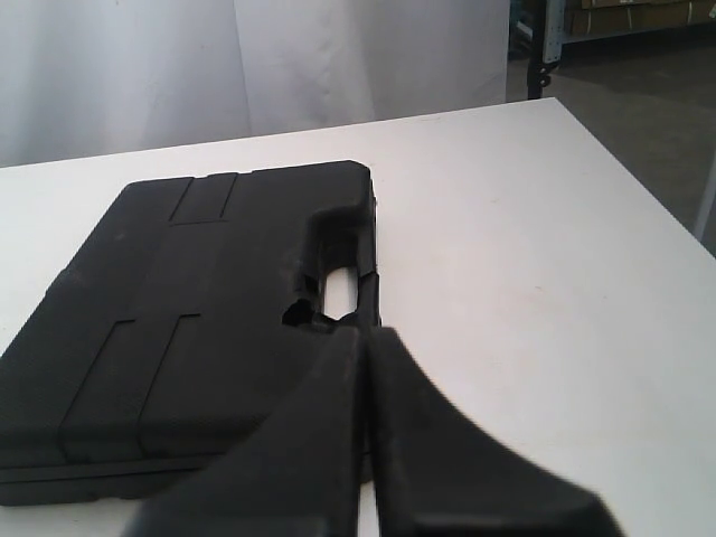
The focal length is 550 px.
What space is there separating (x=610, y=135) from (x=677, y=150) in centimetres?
23.0

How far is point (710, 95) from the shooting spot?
2.264 metres

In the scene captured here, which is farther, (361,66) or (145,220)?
(361,66)

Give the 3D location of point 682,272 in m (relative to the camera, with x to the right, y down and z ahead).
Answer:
(0.244, 0.023, 0.417)

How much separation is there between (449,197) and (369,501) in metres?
0.322

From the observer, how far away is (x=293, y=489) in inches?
2.31

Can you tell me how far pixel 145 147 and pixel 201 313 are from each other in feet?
1.855

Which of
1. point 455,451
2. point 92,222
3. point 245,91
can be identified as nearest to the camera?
point 455,451

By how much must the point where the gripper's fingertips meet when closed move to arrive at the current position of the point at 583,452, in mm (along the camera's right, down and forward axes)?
(121, 80, 182)

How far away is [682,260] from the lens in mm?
429

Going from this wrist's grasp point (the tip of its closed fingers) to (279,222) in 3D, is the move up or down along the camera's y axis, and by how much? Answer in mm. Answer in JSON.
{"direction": "up", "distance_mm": 49}

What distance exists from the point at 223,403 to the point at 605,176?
43.7 centimetres

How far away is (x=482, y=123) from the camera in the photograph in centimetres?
68.0

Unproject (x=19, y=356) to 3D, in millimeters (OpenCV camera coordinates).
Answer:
(-195, 66, 321)

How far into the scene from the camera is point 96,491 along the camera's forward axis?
0.295 metres

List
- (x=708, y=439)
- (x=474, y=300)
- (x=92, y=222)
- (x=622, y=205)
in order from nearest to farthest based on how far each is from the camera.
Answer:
(x=708, y=439) < (x=474, y=300) < (x=622, y=205) < (x=92, y=222)

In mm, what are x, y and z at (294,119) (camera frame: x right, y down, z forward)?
(-92, -184, 823)

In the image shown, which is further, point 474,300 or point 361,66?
point 361,66

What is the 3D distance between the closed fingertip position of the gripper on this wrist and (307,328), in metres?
0.213

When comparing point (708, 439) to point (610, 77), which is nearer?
point (708, 439)

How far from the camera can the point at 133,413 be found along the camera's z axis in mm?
277

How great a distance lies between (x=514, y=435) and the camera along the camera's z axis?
315 millimetres

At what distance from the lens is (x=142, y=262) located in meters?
0.386

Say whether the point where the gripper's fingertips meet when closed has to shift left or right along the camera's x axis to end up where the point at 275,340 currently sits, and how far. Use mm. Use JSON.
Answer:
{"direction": "left", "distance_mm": 47}

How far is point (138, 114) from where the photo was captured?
0.795 m

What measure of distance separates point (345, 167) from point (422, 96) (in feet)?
1.362

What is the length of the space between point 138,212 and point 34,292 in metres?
0.121
